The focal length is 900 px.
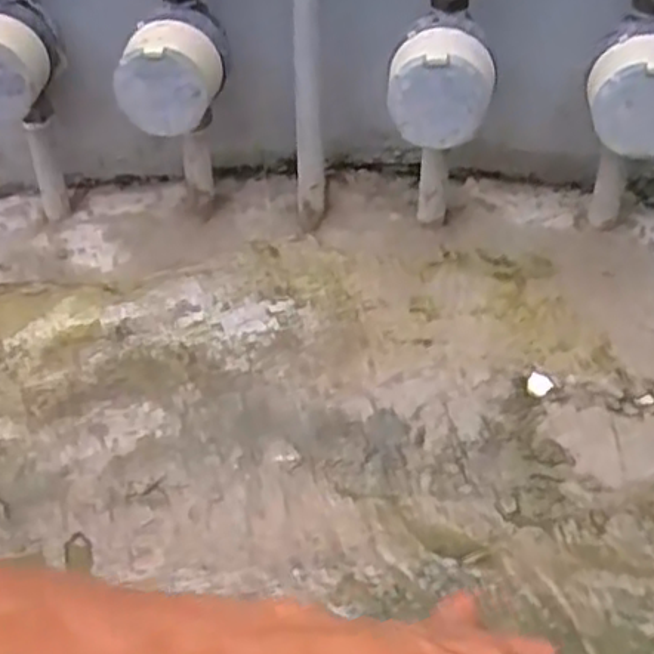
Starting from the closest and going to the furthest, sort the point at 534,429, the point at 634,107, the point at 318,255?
the point at 634,107, the point at 534,429, the point at 318,255

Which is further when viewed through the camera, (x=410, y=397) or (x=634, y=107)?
(x=410, y=397)

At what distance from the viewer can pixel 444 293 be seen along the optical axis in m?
0.843

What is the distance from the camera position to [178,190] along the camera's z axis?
3.242 ft

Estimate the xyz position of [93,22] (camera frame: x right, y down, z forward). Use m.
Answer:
(-0.223, -0.291, 0.836)

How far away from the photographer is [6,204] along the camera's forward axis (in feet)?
3.303

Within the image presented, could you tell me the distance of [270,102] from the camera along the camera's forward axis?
90.8 centimetres

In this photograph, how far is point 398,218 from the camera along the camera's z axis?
35.92 inches

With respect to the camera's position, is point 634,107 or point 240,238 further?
point 240,238

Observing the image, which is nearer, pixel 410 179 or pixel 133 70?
pixel 133 70

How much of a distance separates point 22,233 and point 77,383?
0.764ft

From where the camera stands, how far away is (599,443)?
75.0cm

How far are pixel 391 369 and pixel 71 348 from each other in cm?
30.9

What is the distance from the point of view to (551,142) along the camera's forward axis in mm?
918

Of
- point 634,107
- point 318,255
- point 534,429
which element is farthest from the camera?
point 318,255

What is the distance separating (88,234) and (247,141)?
197 mm

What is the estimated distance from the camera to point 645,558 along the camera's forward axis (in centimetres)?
71.0

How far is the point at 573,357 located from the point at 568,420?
0.177ft

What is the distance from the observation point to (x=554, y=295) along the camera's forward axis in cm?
84.0

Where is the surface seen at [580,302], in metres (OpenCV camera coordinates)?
(0.237, -0.023, 0.849)

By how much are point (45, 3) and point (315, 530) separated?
53.1 centimetres

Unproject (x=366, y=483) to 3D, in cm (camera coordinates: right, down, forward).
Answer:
(3.2, 12.9, 75.3)

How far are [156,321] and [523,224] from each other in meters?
0.375
